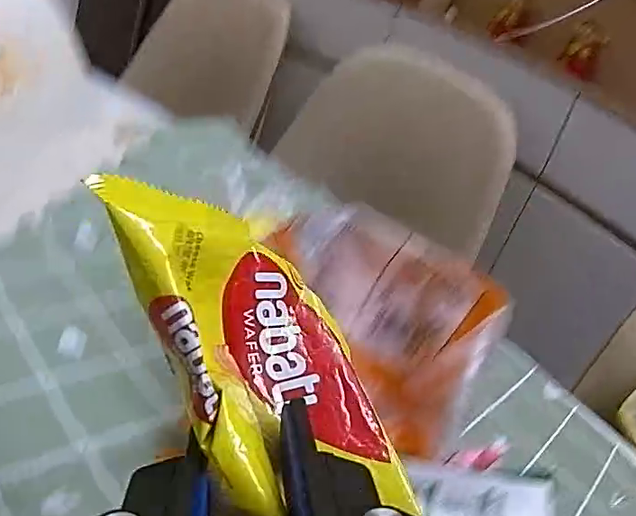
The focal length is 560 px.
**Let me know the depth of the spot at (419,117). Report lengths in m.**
0.963 meters

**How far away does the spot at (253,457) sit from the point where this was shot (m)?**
0.093 meters

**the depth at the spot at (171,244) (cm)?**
10.7 centimeters

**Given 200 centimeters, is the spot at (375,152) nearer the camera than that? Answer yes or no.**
yes

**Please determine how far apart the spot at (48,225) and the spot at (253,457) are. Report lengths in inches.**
13.1 inches

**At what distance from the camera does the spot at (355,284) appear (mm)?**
262 millimeters

